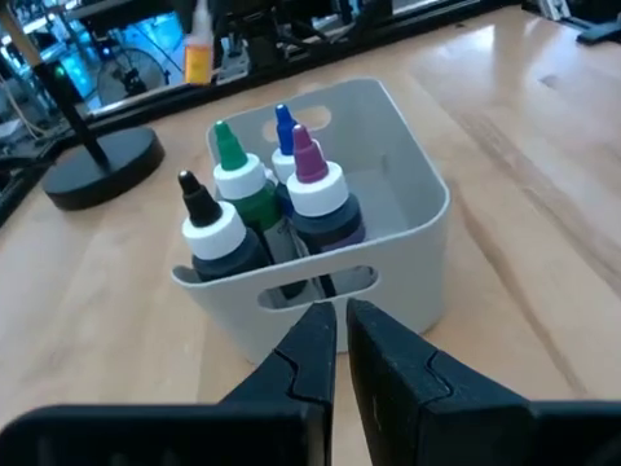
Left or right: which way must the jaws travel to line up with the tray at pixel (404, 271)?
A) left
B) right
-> B
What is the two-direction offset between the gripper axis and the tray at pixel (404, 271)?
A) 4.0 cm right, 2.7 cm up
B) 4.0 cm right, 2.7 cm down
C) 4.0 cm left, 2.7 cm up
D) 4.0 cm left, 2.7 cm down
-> B
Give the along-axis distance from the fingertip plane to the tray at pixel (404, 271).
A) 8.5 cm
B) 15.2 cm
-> A
